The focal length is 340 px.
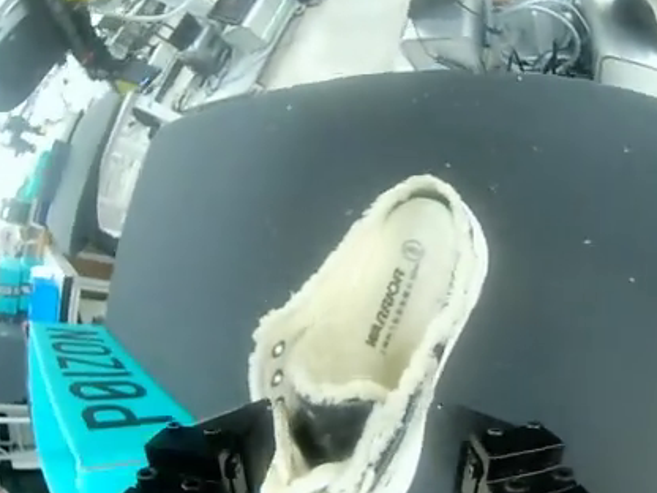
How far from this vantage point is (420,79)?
25.6 centimetres

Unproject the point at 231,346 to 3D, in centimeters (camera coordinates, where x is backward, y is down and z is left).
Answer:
(-30.2, 9.4, 9.5)

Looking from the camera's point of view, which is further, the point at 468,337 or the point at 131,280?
the point at 131,280

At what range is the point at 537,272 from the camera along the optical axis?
17.6 centimetres

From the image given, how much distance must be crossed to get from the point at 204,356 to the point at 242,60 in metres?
1.932

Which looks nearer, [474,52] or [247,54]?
[474,52]

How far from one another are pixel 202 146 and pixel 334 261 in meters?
0.330

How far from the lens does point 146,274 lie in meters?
0.435

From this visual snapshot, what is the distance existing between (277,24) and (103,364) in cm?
193.3

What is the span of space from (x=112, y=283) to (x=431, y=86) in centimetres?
57.9

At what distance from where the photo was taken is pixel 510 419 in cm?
16.2

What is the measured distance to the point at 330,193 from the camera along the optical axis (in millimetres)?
277

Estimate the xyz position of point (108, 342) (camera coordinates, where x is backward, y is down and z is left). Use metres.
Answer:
(-0.446, 0.143, 0.367)

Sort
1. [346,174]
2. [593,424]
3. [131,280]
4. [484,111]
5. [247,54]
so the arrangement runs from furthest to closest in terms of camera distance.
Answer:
[247,54] → [131,280] → [346,174] → [484,111] → [593,424]

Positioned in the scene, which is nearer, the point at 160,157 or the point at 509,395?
the point at 509,395

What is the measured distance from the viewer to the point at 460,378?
187 mm

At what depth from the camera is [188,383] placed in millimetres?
330

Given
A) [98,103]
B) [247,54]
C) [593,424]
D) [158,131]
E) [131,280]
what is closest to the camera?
[593,424]

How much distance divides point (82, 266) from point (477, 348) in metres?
1.537

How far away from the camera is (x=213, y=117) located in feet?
1.394

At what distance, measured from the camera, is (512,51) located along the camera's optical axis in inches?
28.82

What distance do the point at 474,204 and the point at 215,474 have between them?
21.0 centimetres

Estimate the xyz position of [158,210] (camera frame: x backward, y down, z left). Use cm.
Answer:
(-45.2, -5.9, 25.3)
